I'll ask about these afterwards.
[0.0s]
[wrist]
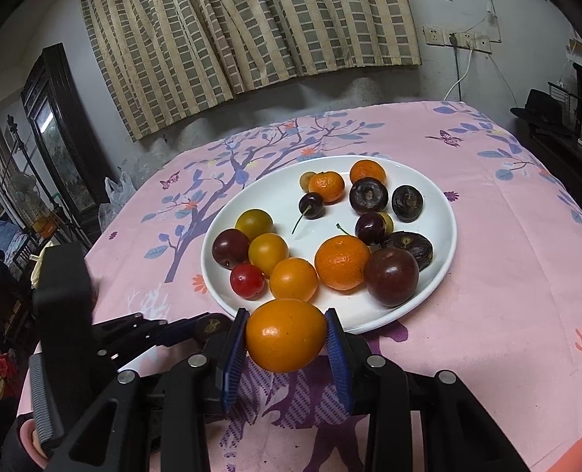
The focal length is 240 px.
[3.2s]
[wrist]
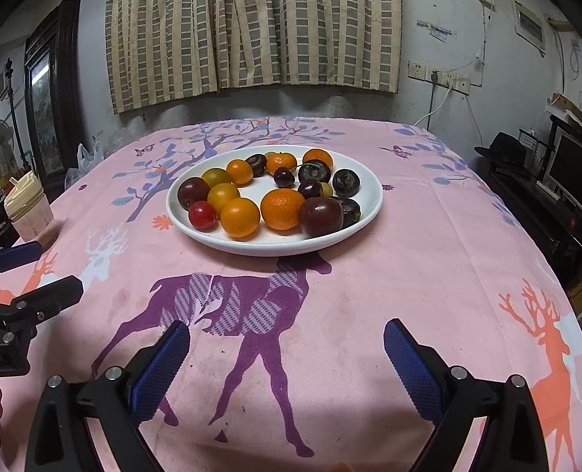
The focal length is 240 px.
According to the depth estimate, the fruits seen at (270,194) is 0.236 m from the camera.
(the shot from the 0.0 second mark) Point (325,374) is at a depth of 0.153 m.
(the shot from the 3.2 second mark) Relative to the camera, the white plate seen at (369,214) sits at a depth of 0.220 m.
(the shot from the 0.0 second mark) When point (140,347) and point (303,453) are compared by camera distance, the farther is point (140,347).
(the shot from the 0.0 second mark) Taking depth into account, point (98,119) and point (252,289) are 1.679 m apart.
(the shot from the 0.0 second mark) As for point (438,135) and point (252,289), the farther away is point (438,135).
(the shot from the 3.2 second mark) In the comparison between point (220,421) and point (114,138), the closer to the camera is point (220,421).
